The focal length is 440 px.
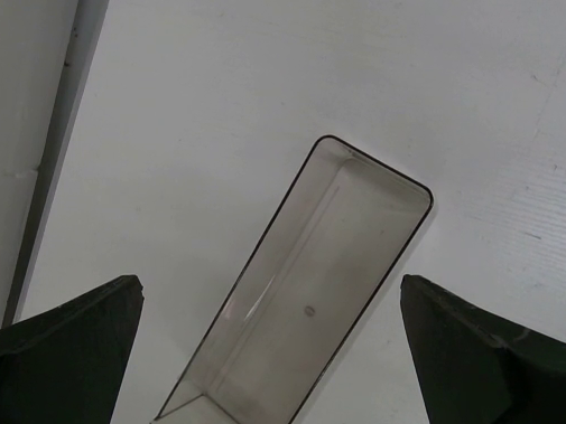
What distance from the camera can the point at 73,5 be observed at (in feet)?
1.617

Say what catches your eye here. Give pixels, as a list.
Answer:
- clear plastic box (305, 309)

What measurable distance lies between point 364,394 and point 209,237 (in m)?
0.169

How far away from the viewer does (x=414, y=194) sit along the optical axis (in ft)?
0.976

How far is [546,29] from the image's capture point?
10.84 inches

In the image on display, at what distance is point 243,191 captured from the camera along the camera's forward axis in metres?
0.348

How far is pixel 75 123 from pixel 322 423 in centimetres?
34.9

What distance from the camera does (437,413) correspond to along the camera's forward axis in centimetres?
11.2

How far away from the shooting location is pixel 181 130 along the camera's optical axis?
37.7 cm

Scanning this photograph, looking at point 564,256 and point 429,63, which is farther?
point 429,63

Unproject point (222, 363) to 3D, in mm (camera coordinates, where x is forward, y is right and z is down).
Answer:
(341, -48, 120)

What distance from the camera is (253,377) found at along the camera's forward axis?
33.1cm

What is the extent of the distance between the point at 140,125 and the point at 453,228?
276 mm

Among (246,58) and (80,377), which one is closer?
(80,377)

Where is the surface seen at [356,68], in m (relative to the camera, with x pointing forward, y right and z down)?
(0.321, 0.053, -0.103)

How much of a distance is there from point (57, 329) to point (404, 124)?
0.859ft

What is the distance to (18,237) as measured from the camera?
1.689 ft

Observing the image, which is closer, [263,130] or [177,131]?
[263,130]
